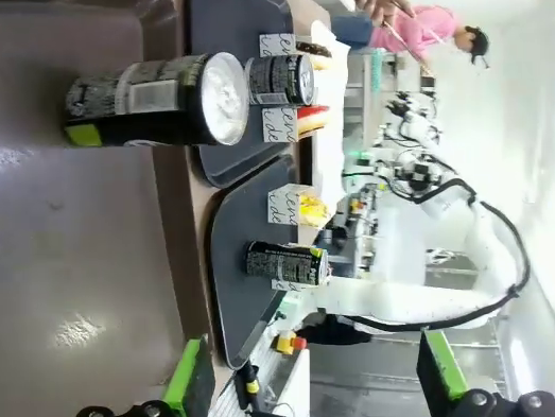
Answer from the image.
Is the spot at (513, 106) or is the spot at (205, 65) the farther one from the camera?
Farther: the spot at (513, 106)

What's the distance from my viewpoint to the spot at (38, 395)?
Depth: 20.6 cm.

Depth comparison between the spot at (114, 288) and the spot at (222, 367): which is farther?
The farther one is the spot at (222, 367).

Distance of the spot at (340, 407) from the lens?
It's roughly 368.9 cm from the lens.

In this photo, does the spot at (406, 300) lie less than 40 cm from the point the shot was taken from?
no

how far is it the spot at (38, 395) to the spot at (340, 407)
Somewhere around 410.0 cm.

